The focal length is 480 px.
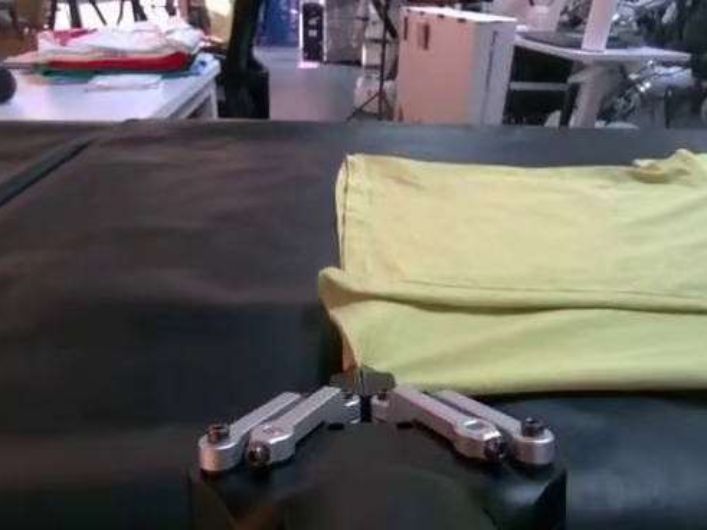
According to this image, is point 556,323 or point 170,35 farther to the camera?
point 170,35

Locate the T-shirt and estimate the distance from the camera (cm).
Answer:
[557, 272], 32.6 cm

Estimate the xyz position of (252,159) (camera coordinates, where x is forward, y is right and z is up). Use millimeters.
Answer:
(519, -111, 116)

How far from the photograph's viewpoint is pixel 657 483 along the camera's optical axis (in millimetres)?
195

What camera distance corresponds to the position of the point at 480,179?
467 mm

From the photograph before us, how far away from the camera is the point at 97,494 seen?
18.1 centimetres

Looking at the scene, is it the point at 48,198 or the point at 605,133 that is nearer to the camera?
the point at 48,198

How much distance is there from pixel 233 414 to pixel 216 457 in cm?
7.0

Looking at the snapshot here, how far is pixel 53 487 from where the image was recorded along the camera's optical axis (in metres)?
0.182

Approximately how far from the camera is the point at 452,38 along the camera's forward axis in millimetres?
1309

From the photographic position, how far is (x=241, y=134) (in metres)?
0.591

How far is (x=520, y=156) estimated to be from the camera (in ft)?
1.832

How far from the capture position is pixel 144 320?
0.903ft

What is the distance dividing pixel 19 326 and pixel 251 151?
326mm

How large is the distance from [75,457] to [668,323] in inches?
12.82

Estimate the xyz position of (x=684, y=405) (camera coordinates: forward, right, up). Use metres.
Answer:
(0.233, 0.162, -0.069)

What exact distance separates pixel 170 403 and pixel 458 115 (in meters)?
1.263

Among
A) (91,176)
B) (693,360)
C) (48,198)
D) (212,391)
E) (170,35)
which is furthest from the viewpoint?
(170,35)
